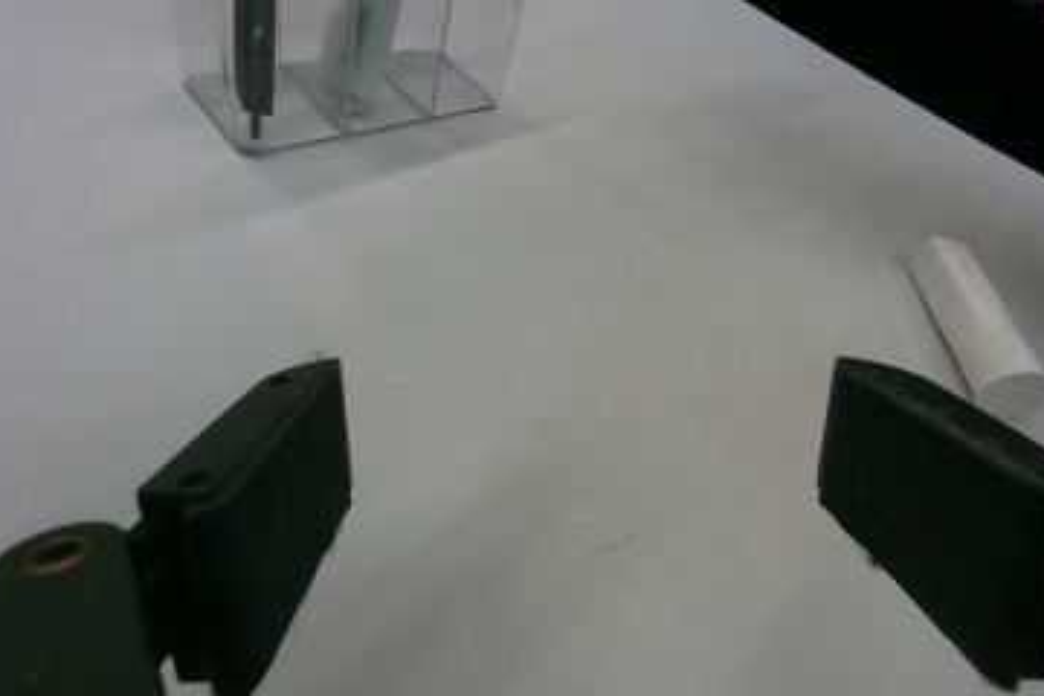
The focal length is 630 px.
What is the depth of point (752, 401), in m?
0.222
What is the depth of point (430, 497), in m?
0.167
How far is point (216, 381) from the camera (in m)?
0.173
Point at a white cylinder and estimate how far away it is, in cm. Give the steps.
Pixel: (1013, 384)
Edges: (949, 346), (1004, 309)
Size in pixels = √((1004 − 949)² + (346 − 309)²) = 66 px
True size ≈ 2.6 cm
Depth = focal length × true size / size in pixels = 630 × 2.6 / 66 = 24.8 cm
